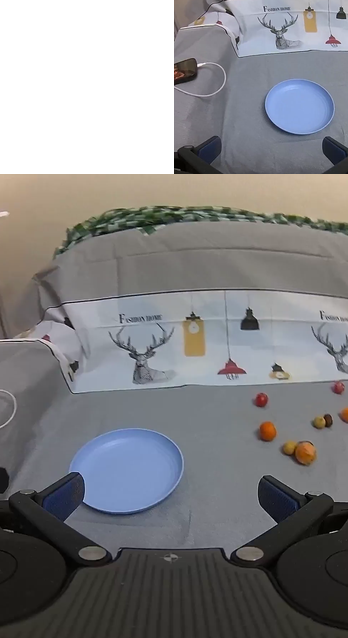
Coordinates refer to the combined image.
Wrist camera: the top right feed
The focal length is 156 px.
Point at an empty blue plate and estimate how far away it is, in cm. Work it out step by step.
Pixel: (299, 106)
Edge pixels: (264, 106), (334, 106)
Apparent size = 334 - 264 = 70 px
Physical size ≈ 19.7 cm
Depth = focal length · physical size / apparent size = 156 · 19.7 / 70 = 43.9 cm
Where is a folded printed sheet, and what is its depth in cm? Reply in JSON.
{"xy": [319, 27], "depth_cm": 66.4}
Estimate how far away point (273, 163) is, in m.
0.35
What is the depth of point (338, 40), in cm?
66.0
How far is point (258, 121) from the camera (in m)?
0.42
